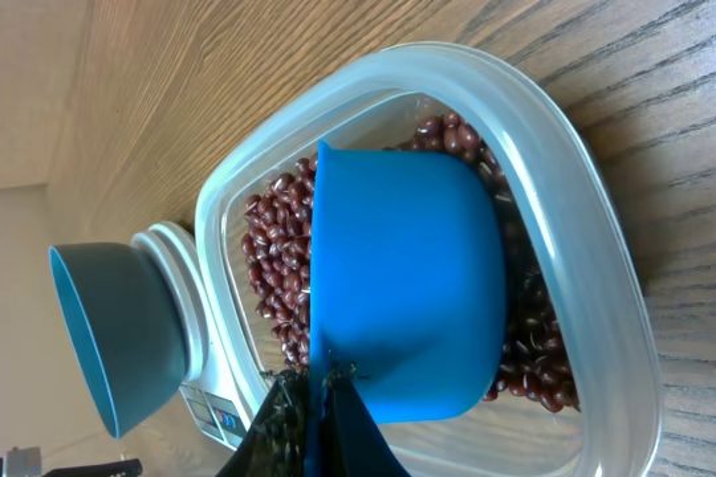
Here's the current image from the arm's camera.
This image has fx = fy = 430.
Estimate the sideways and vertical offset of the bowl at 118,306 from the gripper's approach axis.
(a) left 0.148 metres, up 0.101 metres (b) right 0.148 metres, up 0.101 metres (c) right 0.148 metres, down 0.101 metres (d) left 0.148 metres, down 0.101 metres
(d)
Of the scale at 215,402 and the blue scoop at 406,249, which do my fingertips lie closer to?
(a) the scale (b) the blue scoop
(b)
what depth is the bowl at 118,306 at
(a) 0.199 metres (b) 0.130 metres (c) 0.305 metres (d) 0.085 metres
(c)
